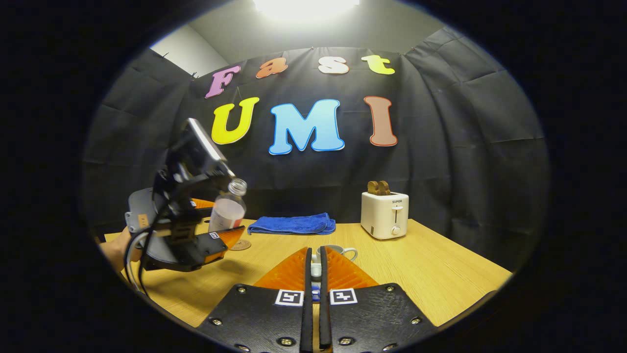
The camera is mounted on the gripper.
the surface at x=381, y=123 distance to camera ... 668 mm
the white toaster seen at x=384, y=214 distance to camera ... 437 mm
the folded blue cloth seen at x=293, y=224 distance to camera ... 599 mm
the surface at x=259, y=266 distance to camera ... 309 mm
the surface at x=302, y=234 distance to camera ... 558 mm
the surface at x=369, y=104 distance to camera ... 671 mm
